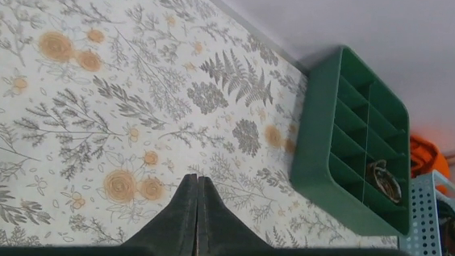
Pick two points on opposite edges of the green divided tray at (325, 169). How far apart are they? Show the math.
Real size ≈ 33.4 cm
Edge pixels: (349, 227), (352, 51)
Size in pixels = sqrt((352 - 349)^2 + (227 - 51)^2) = 176 px
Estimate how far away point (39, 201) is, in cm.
35.1
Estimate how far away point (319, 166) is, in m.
0.53
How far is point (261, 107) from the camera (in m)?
0.59
